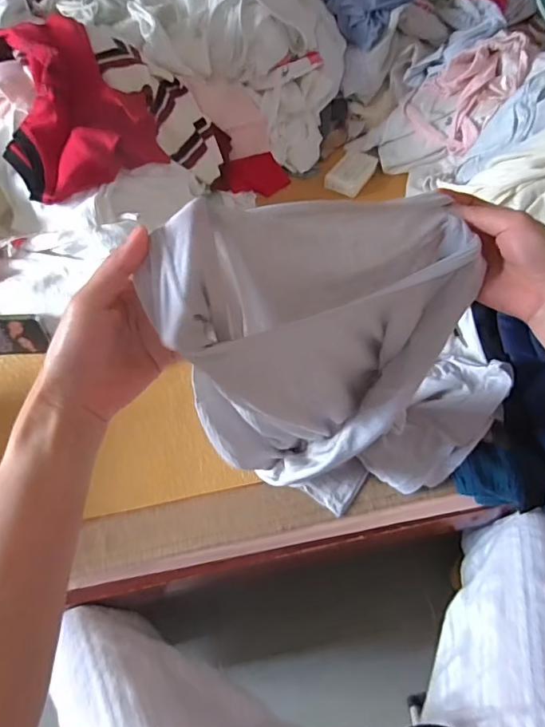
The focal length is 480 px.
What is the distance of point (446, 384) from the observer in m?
0.641

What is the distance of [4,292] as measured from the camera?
683 mm

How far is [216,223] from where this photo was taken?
0.293 m

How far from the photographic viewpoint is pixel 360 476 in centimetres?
60.5

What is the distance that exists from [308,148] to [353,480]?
0.629m

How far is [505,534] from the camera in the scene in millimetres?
593

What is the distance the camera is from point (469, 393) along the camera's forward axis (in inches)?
24.93

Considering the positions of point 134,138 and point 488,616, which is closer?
point 488,616

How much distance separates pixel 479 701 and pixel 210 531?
31.2 cm

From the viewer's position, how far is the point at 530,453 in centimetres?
58.7

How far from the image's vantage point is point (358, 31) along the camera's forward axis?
36.26 inches

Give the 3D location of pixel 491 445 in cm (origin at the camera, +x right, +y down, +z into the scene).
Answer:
(26.9, 9.9, 60.7)

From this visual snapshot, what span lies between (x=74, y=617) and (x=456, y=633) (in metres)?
0.429

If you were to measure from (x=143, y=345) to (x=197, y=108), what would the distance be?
646 millimetres

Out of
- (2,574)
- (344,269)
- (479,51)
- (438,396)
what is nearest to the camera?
(2,574)

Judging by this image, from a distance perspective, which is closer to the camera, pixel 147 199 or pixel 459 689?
pixel 459 689

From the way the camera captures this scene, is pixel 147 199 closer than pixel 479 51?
Yes

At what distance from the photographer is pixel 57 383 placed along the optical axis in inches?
11.09

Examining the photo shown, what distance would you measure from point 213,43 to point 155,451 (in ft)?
2.378

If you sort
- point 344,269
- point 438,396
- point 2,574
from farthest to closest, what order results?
point 438,396 > point 344,269 > point 2,574

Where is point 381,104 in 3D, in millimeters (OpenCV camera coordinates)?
(220, -525, 937)

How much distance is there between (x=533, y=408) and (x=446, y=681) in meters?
0.314

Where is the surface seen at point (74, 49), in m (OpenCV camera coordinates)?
(-0.292, -0.463, 0.671)
